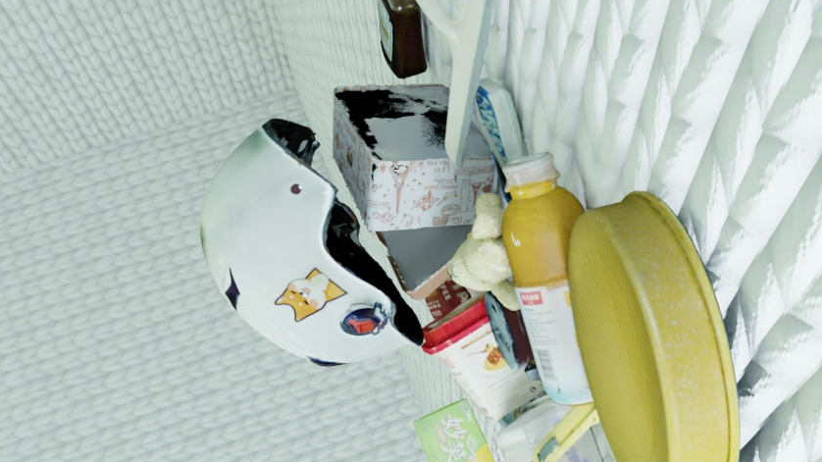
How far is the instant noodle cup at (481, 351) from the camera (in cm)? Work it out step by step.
Opposite edges: (447, 316), (512, 412)
Physical size parallel to the image plane ≈ 13.0 cm
Size in pixels = √((512 − 447)² + (412 − 316)²) = 116 px
Focal length ≈ 900 px
Distance = focal length × physical size ÷ size in pixels = 900 × 13.0 ÷ 116 = 100.9 cm
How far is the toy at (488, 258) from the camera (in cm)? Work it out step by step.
Opposite edges: (491, 192), (509, 309)
Physical size parallel to the image plane ≈ 10.1 cm
Size in pixels = √((509 − 491)² + (309 − 192)²) = 118 px
Distance = focal length × physical size ÷ size in pixels = 900 × 10.1 ÷ 118 = 77.0 cm
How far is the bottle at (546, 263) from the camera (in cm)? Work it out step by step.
Opposite edges: (546, 152), (559, 404)
Physical size parallel to the image plane ≈ 19.0 cm
Size in pixels = √((559 − 546)² + (404 − 152)²) = 252 px
Distance = focal length × physical size ÷ size in pixels = 900 × 19.0 ÷ 252 = 67.9 cm
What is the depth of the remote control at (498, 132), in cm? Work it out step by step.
Opposite edges: (476, 91), (508, 199)
Physical size parallel to the image plane ≈ 9.7 cm
Size in pixels = √((508 − 476)² + (199 − 91)²) = 113 px
Distance = focal length × physical size ÷ size in pixels = 900 × 9.7 ÷ 113 = 77.3 cm
